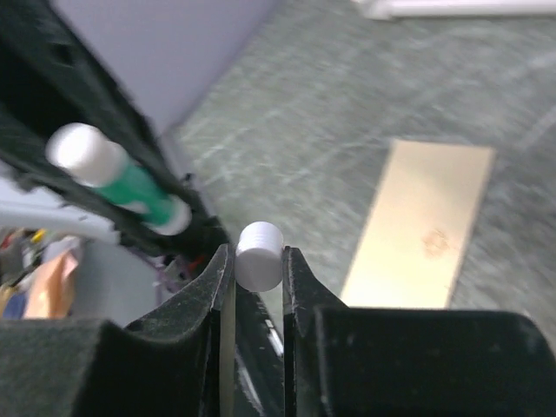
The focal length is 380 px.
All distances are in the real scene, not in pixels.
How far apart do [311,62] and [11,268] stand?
134.6 cm

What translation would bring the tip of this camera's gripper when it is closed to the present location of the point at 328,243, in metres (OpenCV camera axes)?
(0.067, 0.025, 0.316)

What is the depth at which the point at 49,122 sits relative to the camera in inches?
6.31

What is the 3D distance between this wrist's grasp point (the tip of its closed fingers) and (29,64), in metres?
0.121

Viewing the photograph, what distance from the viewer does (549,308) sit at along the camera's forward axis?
0.314 meters

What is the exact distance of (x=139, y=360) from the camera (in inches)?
1.68

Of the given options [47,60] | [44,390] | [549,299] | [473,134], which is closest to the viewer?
[44,390]

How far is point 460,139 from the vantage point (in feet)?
1.330

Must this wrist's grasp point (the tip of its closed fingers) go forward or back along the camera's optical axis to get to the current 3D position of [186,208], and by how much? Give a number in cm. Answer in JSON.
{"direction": "forward", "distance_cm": 2.3}

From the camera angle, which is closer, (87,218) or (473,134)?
(473,134)

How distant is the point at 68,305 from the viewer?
0.737 meters

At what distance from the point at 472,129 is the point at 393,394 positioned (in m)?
0.433

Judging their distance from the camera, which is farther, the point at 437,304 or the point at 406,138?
the point at 406,138

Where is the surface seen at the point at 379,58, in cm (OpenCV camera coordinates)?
(13.7, -20.3, 50.8)

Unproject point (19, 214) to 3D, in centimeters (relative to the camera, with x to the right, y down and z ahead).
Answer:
(-30.2, 0.7, 43.8)

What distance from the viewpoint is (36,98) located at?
15.6 cm

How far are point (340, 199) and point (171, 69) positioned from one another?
0.435 metres

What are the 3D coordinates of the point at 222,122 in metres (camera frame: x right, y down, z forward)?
(-0.099, -0.154, 0.679)

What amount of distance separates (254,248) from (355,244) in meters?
0.325

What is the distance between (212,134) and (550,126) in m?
0.509

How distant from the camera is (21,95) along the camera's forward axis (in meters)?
0.153

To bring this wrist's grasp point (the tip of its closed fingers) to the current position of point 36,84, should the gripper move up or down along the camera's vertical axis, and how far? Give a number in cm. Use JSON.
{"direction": "up", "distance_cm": 6.9}

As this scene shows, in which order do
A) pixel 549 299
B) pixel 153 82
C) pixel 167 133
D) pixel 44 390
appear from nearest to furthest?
pixel 44 390 → pixel 549 299 → pixel 153 82 → pixel 167 133

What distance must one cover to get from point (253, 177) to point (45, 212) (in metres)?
0.281

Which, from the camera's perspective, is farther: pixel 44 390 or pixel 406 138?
pixel 406 138

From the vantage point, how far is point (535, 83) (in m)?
0.376

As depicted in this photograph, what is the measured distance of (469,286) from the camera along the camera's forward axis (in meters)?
0.356
